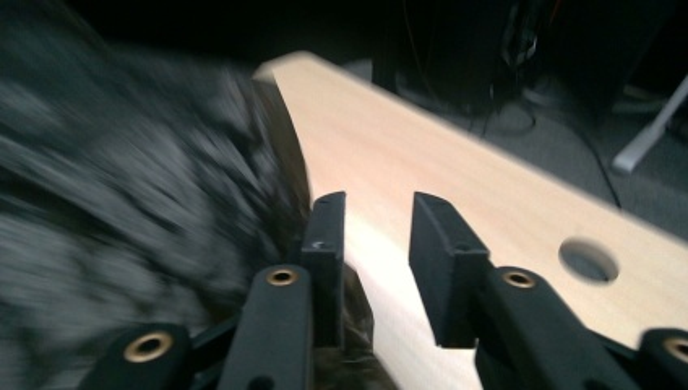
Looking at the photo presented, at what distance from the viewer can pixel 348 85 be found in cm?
56.4

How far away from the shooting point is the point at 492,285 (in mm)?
68

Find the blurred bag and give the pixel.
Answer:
(122, 195)

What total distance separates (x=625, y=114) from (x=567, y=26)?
0.513 m

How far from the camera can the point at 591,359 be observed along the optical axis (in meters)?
0.049

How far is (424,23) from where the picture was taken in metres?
1.416

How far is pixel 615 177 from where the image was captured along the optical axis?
4.559ft

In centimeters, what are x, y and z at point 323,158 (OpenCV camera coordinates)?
(-2.4, -4.5, 43.4)

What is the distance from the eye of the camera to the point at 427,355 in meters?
0.265

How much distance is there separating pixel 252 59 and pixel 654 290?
1188mm

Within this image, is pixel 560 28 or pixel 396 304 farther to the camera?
pixel 560 28

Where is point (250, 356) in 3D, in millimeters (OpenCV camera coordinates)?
(-14, 25, 54)

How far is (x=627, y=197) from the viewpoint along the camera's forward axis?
1.309 m

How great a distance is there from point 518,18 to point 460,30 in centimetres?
30.1

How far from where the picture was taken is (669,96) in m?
1.683

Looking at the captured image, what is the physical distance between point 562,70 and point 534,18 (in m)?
0.320

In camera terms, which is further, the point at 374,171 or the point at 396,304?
the point at 374,171

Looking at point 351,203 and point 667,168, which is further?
point 667,168
